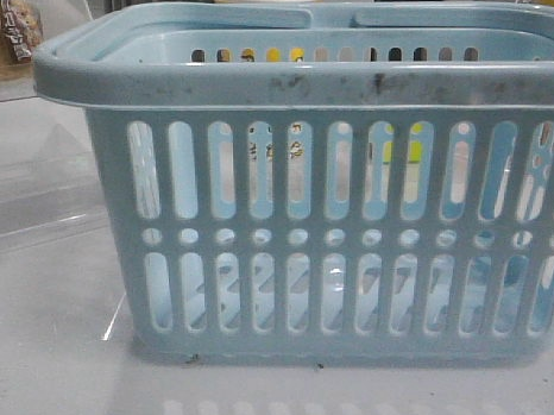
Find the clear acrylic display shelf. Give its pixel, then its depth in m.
(0, 176), 0.616 m
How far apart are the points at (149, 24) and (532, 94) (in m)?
0.295
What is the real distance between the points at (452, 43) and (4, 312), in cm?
37.8
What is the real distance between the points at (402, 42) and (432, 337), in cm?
23.1
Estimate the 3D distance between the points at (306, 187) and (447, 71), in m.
0.087
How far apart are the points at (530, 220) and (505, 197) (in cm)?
1.9
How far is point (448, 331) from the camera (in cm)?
33.0
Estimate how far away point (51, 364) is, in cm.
34.9
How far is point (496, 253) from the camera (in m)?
0.306
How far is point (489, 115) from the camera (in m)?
0.271
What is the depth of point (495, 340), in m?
0.332
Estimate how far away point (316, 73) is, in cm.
24.5
